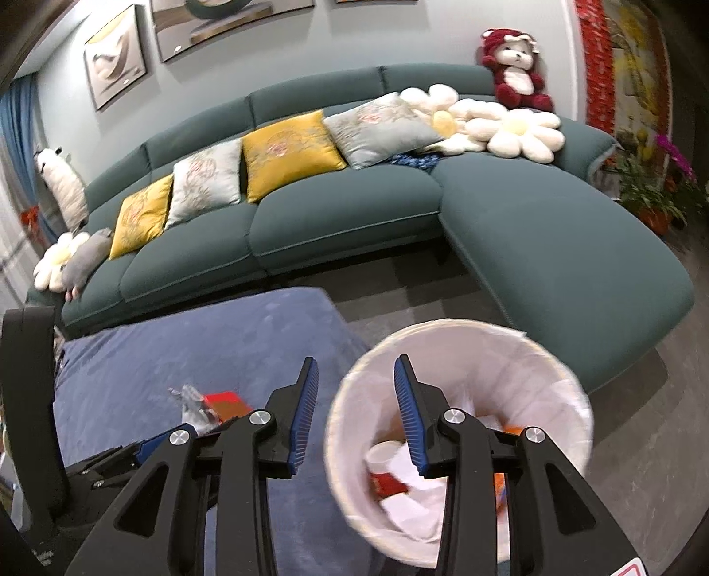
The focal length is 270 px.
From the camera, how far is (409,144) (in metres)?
0.997

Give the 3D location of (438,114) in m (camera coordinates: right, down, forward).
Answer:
(0.411, -0.915, 1.111)

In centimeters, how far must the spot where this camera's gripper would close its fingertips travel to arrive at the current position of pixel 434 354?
19.9

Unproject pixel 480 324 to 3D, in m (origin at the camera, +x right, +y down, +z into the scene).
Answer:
(0.132, 0.029, 0.274)

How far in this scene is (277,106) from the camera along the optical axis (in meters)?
1.133

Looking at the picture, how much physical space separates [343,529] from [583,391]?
1.519 ft

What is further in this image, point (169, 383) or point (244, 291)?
point (244, 291)

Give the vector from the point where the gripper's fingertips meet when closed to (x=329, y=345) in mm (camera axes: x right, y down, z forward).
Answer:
(-41, 34, 274)

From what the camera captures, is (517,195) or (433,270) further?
(433,270)

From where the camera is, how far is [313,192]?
94.7 centimetres

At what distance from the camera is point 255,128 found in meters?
1.189

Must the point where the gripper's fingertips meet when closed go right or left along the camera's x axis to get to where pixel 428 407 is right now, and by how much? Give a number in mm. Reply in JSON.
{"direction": "right", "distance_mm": 24}

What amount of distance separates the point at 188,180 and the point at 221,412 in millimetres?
1192

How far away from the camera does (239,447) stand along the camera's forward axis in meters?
0.064

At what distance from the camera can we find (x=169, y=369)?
41.2 cm

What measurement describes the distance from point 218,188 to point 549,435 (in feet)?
4.341

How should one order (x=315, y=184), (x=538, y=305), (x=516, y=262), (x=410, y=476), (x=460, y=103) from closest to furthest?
(x=410, y=476)
(x=538, y=305)
(x=516, y=262)
(x=315, y=184)
(x=460, y=103)

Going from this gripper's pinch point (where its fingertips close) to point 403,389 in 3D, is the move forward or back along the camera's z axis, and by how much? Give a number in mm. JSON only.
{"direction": "back", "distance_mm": 26}

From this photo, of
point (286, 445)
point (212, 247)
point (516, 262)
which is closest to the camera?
point (286, 445)

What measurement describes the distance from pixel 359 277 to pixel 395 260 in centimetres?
18.6

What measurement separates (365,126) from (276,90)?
0.588 m

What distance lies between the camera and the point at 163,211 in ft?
3.613

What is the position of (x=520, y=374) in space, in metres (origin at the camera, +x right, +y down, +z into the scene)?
(0.188, 0.088, 0.268)

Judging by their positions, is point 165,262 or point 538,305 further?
point 165,262

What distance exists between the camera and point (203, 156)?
3.489 ft

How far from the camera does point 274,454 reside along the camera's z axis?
6.7 cm

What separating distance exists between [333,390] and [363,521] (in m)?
0.203
